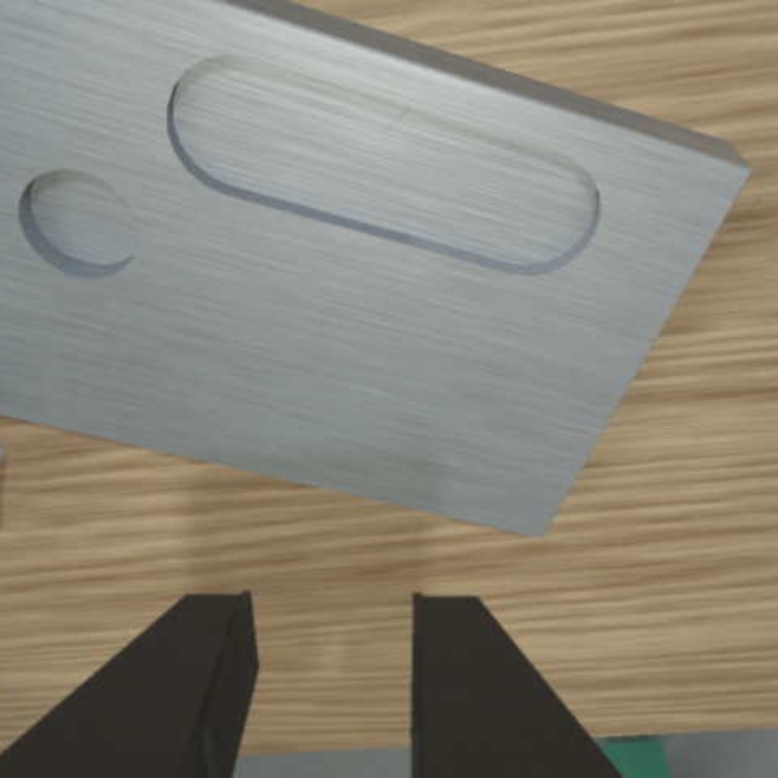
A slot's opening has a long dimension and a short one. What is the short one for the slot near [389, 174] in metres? 0.030 m.
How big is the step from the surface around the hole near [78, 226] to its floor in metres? 0.007 m.
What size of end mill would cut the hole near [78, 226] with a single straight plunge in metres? 0.026 m.
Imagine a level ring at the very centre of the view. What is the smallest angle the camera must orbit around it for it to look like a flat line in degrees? 54 deg.
